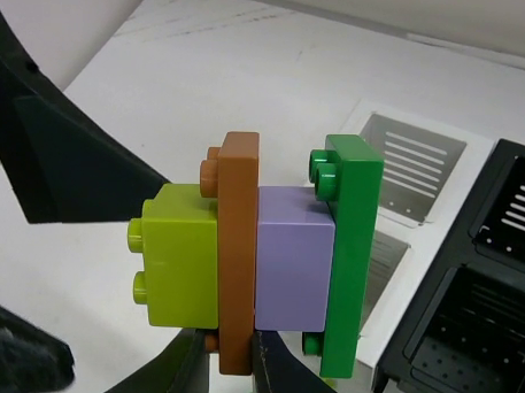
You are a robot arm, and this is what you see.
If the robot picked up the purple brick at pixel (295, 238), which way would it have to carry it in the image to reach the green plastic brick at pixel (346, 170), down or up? up
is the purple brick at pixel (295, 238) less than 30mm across yes
